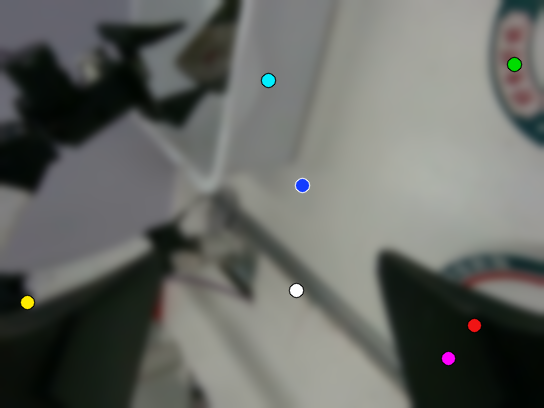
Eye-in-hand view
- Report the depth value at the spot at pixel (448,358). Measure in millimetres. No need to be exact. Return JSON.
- {"estimate_mm": 90}
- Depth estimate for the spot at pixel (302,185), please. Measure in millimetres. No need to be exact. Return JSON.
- {"estimate_mm": 537}
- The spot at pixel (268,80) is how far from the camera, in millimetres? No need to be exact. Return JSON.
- {"estimate_mm": 430}
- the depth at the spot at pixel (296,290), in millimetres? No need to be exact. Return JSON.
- {"estimate_mm": 565}
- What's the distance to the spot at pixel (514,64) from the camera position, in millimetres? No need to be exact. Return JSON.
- {"estimate_mm": 294}
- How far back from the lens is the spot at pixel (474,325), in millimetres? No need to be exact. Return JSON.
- {"estimate_mm": 78}
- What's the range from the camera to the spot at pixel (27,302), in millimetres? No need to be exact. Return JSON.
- {"estimate_mm": 503}
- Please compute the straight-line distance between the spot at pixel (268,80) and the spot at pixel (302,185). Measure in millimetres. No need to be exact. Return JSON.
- {"estimate_mm": 168}
